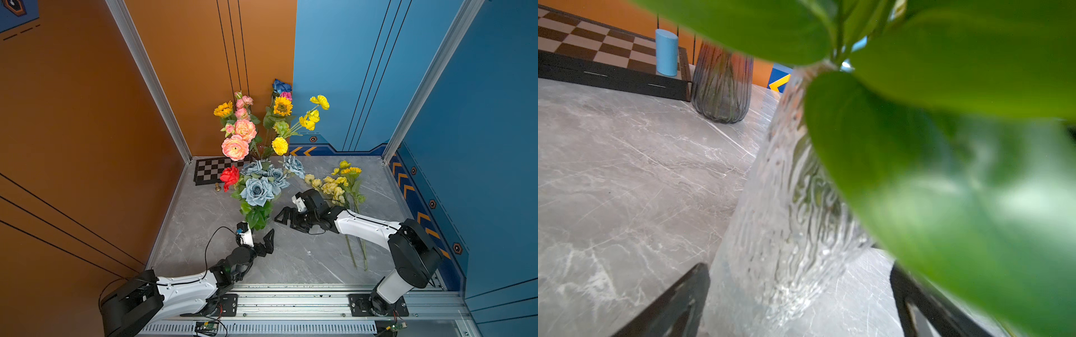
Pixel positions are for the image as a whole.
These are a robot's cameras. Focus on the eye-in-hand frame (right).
For the jaws to reach the dark ribbed vase @ column 721, row 87, they need to travel 0.134 m to the left, 0.054 m up and 0.277 m forward.
